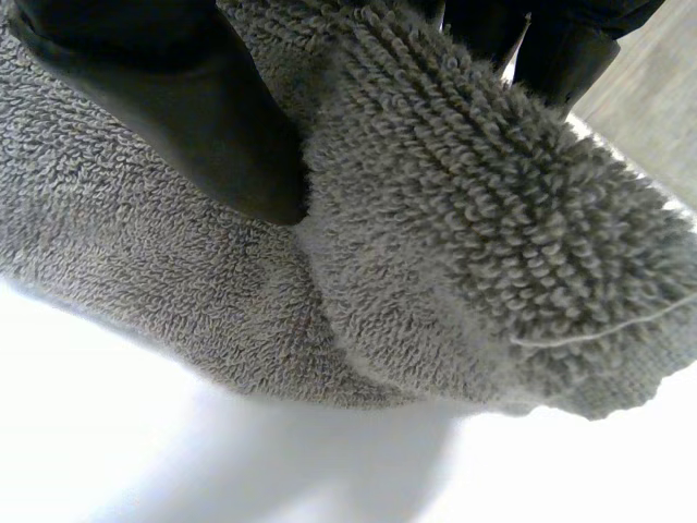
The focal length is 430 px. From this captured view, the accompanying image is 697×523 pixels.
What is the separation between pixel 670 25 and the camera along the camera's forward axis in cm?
52.7

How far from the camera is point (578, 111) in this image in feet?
2.05

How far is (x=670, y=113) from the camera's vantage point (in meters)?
0.54

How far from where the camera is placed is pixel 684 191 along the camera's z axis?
0.55 m

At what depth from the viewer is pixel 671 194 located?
0.56m

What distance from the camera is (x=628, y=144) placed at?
584mm

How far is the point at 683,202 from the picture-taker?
553 millimetres
